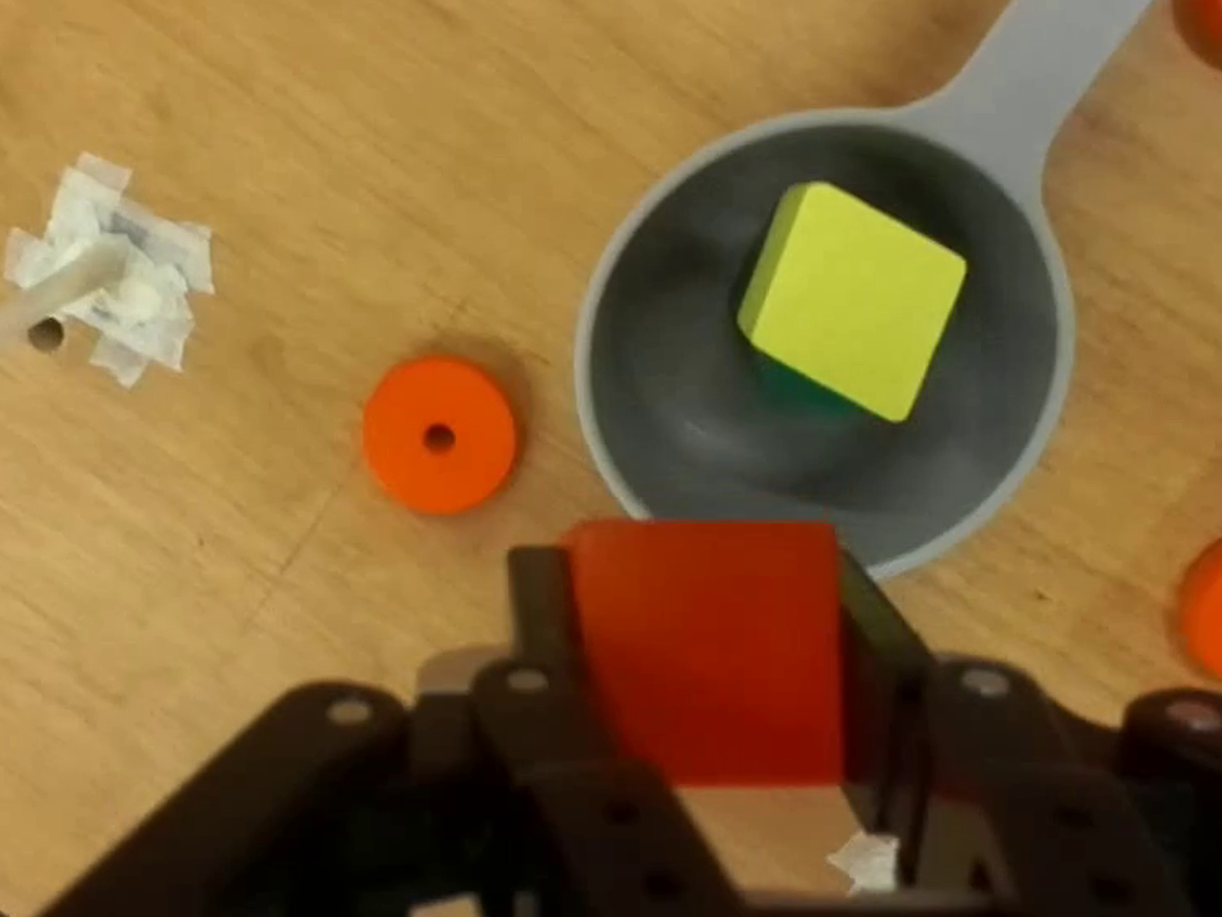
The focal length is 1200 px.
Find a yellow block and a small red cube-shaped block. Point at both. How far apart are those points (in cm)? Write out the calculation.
Yellow block: pixel (853, 289), depth ≈ 20.3 cm
Small red cube-shaped block: pixel (707, 596), depth ≈ 14.6 cm
Offset in the image plane ≈ 5.9 cm
Depth offset = 20.3 − 14.6 = 5.7 cm
Total distance = √(offset in the image plane² + depth offset²) = √(5.9² + 5.7²) = 8.2 cm
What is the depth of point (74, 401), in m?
0.29
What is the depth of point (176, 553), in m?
0.30
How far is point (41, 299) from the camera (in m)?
0.25
